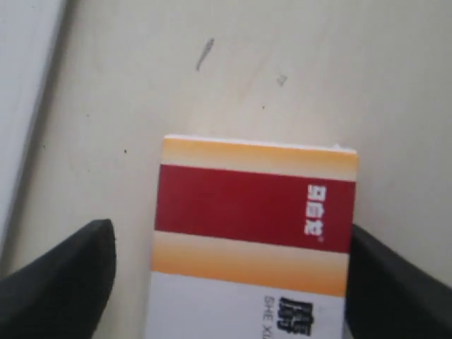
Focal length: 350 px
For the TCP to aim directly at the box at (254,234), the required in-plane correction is 0.7 centimeters right and 1.8 centimeters up.
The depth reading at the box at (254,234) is 9.5 centimeters.
